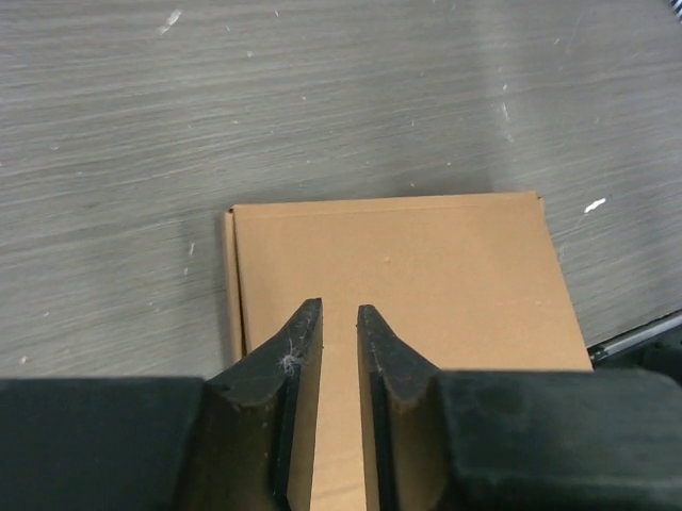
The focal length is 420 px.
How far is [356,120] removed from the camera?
36.4 cm

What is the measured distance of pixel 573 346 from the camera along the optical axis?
0.318m

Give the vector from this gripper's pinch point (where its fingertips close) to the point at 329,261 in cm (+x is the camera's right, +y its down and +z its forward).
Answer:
(-0.5, -1.4, 13.0)

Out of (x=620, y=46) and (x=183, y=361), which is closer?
(x=183, y=361)

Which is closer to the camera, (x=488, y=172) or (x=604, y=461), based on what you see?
(x=604, y=461)

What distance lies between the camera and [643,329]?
0.477 metres

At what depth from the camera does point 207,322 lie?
1.071ft

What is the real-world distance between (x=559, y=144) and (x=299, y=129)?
0.921ft

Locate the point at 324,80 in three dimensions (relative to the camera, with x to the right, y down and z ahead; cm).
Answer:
(-1.4, -15.1, 35.4)

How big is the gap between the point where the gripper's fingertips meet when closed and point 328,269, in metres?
0.129

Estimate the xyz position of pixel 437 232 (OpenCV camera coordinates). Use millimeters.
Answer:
(71, -18, 309)

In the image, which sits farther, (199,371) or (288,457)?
(199,371)

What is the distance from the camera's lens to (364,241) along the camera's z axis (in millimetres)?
291

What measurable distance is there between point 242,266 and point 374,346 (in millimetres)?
176

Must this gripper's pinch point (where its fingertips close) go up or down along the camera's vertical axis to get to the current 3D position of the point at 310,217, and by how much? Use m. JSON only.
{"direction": "up", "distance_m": 0.044}

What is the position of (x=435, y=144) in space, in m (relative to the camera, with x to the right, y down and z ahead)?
(0.088, -0.106, 0.389)

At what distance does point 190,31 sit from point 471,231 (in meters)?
0.266

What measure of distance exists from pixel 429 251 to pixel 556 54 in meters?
0.296

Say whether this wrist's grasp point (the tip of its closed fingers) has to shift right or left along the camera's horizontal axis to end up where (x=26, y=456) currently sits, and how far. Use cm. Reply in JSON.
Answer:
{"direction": "left", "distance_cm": 2.2}

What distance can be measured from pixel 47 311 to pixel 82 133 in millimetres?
129

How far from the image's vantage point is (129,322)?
0.308m

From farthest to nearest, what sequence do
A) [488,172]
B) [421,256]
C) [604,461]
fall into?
[488,172]
[421,256]
[604,461]

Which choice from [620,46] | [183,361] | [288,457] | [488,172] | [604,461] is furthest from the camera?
[620,46]

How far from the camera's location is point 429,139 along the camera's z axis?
388 mm

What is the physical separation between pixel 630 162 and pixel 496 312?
12.28 inches

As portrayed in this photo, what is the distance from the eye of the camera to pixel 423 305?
0.289 metres

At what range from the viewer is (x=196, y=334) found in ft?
1.063
